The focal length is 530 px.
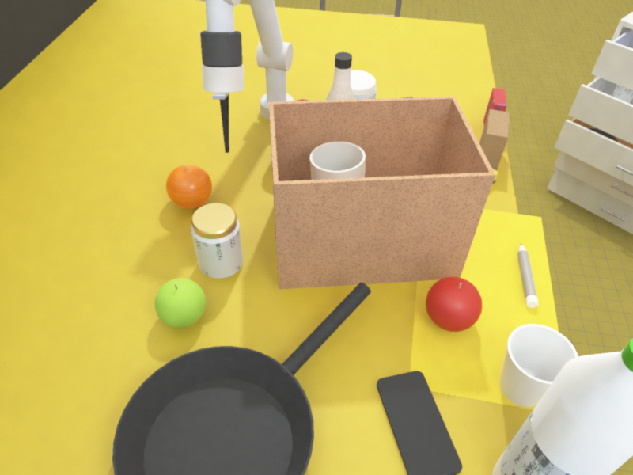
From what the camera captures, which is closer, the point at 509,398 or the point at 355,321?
the point at 509,398

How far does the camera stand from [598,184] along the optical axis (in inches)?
86.78

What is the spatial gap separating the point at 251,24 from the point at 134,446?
1227 millimetres

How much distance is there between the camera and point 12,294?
0.829 m

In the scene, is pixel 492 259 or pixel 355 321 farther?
pixel 492 259

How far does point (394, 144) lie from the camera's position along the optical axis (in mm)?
903

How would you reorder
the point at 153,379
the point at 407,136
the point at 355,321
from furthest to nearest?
the point at 407,136, the point at 355,321, the point at 153,379

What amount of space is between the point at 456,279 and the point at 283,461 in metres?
0.352

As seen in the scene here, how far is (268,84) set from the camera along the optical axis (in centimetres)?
113.3

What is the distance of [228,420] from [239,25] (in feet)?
3.881

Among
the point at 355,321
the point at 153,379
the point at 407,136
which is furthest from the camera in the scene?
the point at 407,136

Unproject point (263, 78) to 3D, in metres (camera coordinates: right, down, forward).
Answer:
(-0.131, -0.394, 1.307)

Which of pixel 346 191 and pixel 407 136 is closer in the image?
pixel 346 191

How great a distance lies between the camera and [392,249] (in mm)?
805

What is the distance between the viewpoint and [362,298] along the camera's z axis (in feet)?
2.487

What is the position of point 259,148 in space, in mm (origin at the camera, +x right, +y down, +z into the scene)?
(-119, -187, 1108)

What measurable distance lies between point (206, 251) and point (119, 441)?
293mm

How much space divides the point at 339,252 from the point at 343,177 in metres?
0.114

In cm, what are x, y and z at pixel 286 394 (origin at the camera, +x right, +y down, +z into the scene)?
(-3.9, 20.8, 69.9)

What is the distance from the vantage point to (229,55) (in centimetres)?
84.8

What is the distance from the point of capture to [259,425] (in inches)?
27.05

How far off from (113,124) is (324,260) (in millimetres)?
640

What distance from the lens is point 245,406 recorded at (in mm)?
705
